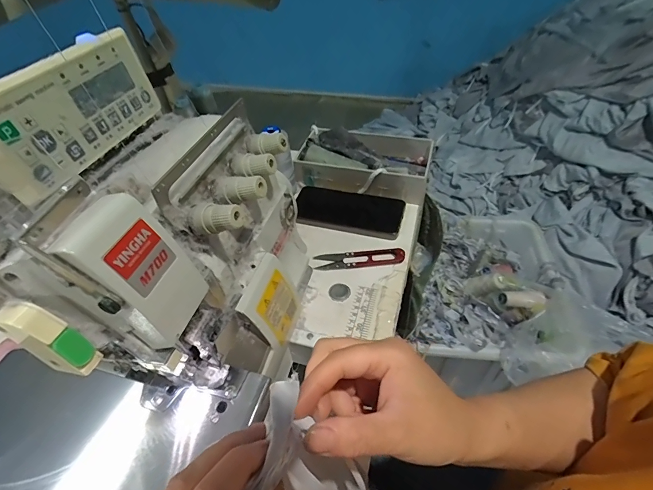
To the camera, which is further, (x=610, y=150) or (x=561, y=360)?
(x=610, y=150)

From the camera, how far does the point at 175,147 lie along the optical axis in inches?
11.90

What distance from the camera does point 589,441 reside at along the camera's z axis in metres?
0.293

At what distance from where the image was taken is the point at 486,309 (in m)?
0.958

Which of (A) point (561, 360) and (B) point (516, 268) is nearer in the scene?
(A) point (561, 360)

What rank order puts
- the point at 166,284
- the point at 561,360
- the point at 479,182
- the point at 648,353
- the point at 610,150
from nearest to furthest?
the point at 166,284, the point at 648,353, the point at 561,360, the point at 610,150, the point at 479,182

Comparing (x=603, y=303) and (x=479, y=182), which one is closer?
(x=603, y=303)

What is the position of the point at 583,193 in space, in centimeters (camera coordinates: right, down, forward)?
(110.9, -22.4, 154.8)

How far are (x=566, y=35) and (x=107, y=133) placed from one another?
233.3cm

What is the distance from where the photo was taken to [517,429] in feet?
0.846

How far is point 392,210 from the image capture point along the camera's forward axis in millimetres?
591

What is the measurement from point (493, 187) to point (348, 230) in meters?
1.528

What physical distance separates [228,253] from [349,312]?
0.183 m

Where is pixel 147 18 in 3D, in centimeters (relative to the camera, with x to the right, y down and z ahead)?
(-26.8, -33.8, 53.7)

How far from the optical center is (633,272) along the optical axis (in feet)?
4.243

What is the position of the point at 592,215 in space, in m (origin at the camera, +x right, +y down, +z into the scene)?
(1.069, -0.119, 1.444)

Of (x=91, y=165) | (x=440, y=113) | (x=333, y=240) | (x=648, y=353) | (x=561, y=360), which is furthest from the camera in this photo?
(x=440, y=113)

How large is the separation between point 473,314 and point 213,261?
825mm

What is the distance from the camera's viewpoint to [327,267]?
1.560 ft

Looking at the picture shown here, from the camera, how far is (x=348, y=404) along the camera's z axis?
248 mm

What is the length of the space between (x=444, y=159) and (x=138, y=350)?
6.466ft

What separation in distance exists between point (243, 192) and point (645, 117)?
191.0 cm

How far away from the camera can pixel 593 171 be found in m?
1.521
